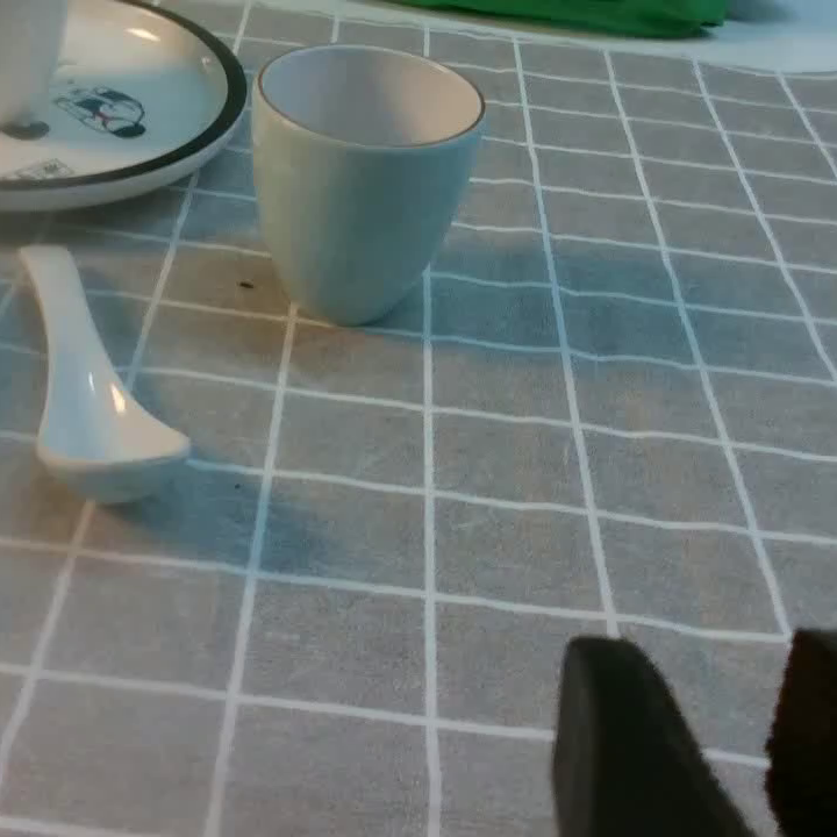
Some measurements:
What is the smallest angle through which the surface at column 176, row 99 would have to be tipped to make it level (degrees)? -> 17
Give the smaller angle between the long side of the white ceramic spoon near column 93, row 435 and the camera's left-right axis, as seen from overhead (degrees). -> 60
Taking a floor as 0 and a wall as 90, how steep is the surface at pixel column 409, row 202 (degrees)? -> 80
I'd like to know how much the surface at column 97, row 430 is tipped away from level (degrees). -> 7
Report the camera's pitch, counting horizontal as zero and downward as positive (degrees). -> 41
